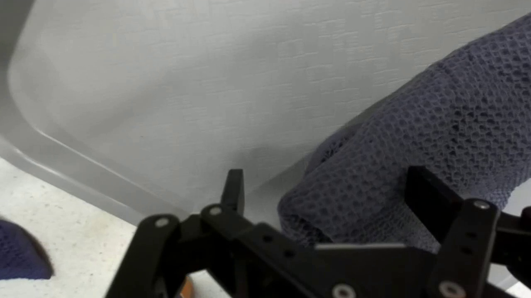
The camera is 18.5 centimeters above the table.
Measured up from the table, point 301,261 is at 12.8 centimeters.
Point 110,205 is 1.6 centimeters above the table.
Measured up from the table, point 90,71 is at 0.0 centimeters.
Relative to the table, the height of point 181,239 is 10.3 centimeters.
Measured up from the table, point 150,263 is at 12.1 centimeters.
